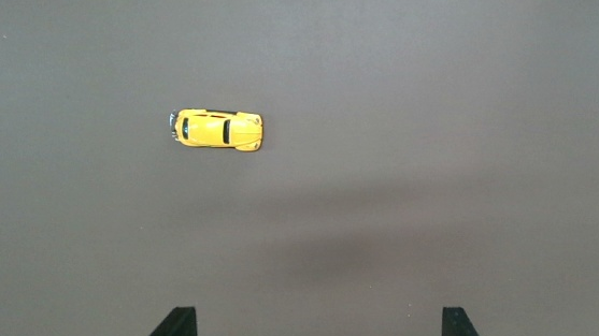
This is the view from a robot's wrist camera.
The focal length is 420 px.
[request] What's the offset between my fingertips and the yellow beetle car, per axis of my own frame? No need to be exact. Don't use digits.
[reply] seventeen centimetres to the left; seven centimetres up; thirty-five centimetres forward
